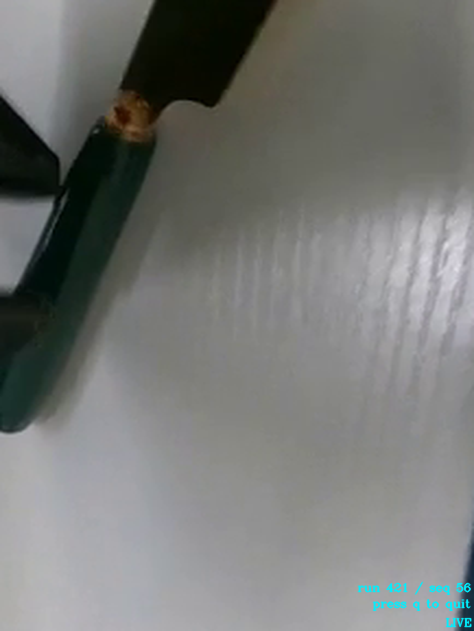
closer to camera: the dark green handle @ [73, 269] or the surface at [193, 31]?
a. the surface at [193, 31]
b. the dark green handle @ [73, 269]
a
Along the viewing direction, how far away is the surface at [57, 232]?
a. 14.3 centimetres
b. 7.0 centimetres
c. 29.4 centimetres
a
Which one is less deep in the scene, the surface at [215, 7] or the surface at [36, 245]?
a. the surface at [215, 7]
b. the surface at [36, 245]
a
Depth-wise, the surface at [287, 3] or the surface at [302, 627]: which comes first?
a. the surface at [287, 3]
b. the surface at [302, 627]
a
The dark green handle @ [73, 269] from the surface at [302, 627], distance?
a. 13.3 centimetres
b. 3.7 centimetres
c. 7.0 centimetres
c
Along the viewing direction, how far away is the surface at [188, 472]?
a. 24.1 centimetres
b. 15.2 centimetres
b
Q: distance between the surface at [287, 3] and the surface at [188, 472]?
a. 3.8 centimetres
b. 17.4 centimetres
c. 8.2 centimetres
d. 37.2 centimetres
c
